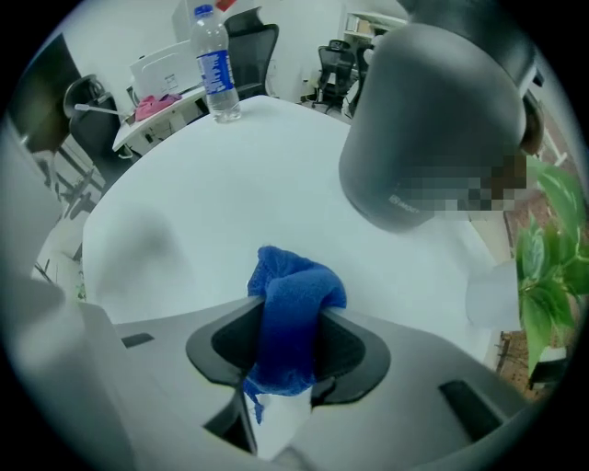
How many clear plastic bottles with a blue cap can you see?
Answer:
One.
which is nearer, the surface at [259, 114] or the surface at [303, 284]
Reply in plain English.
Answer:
That's the surface at [303, 284].
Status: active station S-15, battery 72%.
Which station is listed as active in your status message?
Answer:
S-15
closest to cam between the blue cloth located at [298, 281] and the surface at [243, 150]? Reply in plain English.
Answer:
Going with the blue cloth located at [298, 281].
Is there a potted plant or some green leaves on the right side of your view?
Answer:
Yes, green leaves.
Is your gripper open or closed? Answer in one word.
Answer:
Closed
